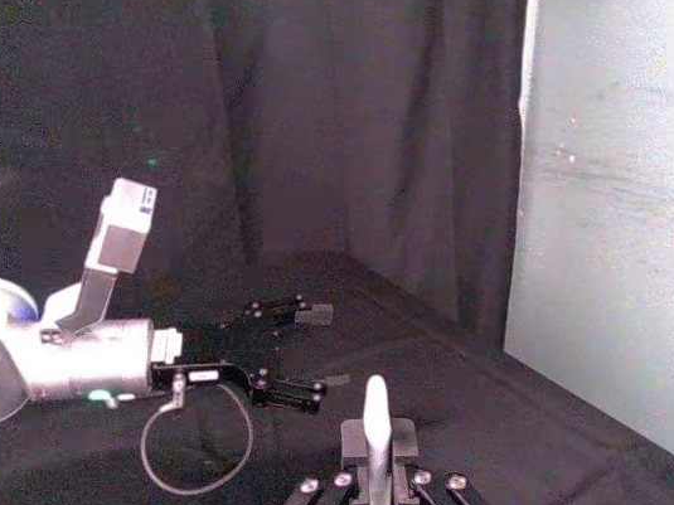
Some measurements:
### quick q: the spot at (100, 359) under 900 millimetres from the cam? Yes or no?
Yes.

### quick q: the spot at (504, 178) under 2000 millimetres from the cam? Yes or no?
Yes.

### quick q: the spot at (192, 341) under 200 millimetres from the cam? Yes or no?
No.

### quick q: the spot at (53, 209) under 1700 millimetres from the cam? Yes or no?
Yes.

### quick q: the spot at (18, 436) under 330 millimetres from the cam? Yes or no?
No.

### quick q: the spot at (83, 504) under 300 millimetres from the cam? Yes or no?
No.

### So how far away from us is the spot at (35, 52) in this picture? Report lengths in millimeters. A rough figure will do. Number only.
665

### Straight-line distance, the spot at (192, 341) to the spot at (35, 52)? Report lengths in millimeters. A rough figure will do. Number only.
519

